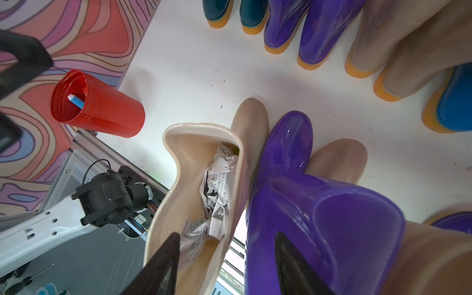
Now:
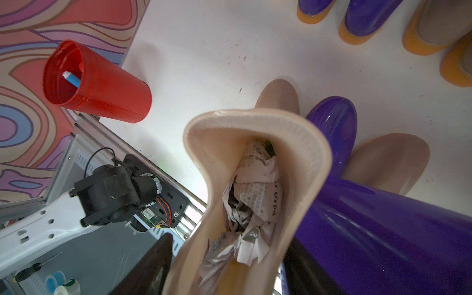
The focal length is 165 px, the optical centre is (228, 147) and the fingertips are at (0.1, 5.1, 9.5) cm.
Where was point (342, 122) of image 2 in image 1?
[300, 130]
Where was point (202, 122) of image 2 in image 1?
[174, 129]
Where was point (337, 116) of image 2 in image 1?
[295, 127]
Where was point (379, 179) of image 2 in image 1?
[331, 174]
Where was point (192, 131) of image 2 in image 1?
[168, 135]
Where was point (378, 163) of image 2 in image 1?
[329, 161]
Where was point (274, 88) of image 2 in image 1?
[247, 105]
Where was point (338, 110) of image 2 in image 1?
[296, 122]
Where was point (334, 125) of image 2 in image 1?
[294, 133]
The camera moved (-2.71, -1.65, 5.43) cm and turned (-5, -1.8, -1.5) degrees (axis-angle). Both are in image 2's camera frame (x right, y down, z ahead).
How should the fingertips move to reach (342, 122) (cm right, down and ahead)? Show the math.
In image 1: (300, 130)
Lens distortion: small
Corrected for the turn = (300, 130) rotated by (5, 1.8, 1.5) degrees = (308, 117)
Parallax in x = 308 - 342 = -34 px
Pixels from centre = 308 - 228 = 80 px
Depth = (focal length * move right - pixels from centre * move ahead) / parallax = (165 * (-2.71) - 80 * 5.43) / (-34) = (-447.15 - 434.4) / (-34) = -881.55 / (-34) = 25.9 cm
Right of the camera ~ 18.0 cm
Down from the camera ~ -3.7 cm
Offset = (right, down, depth) - fingertips = (18.0, -3.7, 25.9) - (0.1, 5.1, 9.5) = (17.9, -8.8, 16.4) cm
Between the fingers? no
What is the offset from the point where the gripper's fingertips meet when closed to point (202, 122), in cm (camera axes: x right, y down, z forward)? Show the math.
In image 1: (174, 129)
Lens distortion: small
Corrected for the turn = (174, 129) rotated by (5, 1.8, 1.5) degrees = (180, 113)
Parallax in x = 180 - 202 = -22 px
Pixels from centre = 180 - 228 = -48 px
Depth = (focal length * move right - pixels from centre * move ahead) / parallax = (165 * (-2.71) - (-48) * 5.43) / (-22) = (-447.15 - (-260.64)) / (-22) = -186.51 / (-22) = 8.5 cm
Right of the camera = (x - centre x) * depth / focal length = (202 - 228) * 8.5 / 165 = -1.3 cm
Down from the camera = (y - centre y) * depth / focal length = (122 - 147) * 8.5 / 165 = -1.3 cm
Offset = (right, down, depth) - fingertips = (-1.3, -1.3, 8.5) - (0.1, 5.1, 9.5) = (-1.4, -6.4, -1.0) cm
Between the fingers? no
